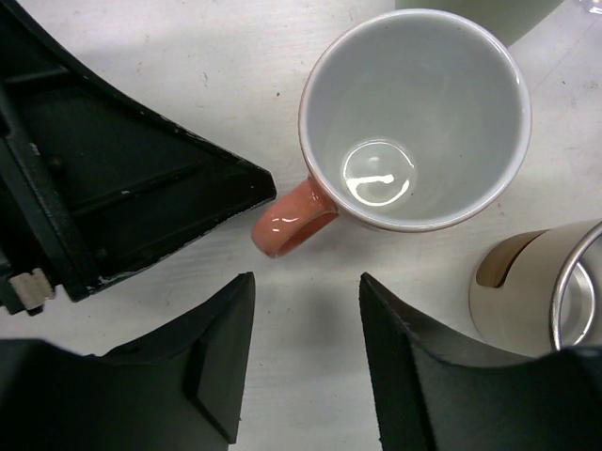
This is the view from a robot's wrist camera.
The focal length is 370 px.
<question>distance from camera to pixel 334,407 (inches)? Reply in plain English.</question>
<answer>It's roughly 7.4 inches from the lens.</answer>
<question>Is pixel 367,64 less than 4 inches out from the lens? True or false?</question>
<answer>false</answer>
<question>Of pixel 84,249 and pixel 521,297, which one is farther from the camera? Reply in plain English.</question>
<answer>Looks like pixel 521,297.</answer>
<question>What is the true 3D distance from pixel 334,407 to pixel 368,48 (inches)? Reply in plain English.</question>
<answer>Just about 6.5 inches.</answer>
